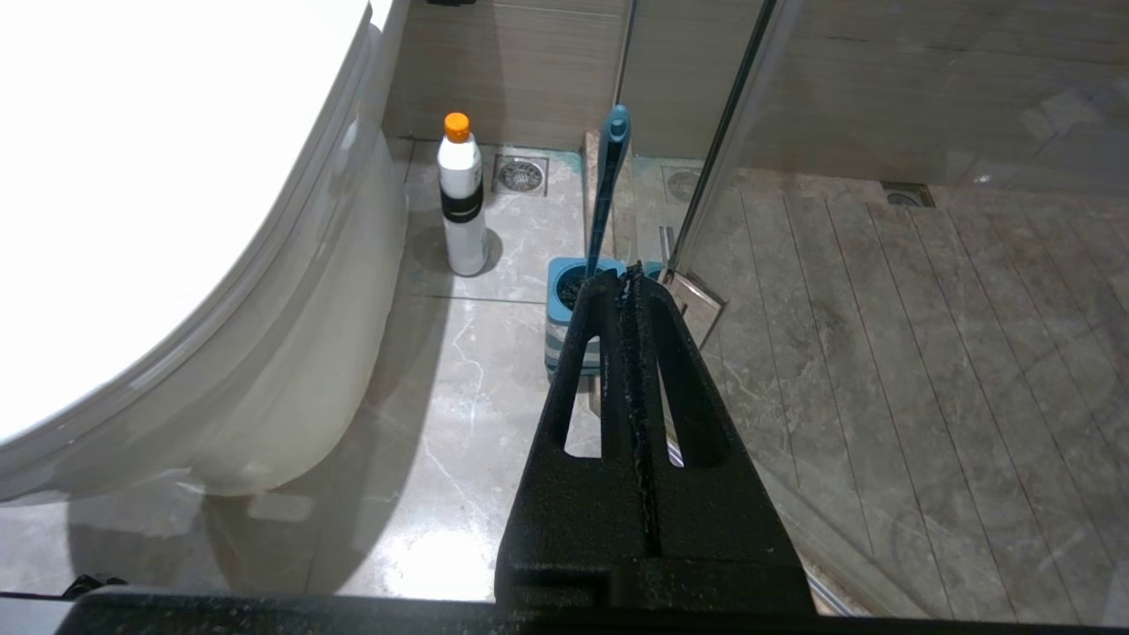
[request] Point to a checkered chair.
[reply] I don't see a checkered chair.
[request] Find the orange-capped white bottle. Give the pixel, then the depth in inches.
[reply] x=462, y=198, 31 inches
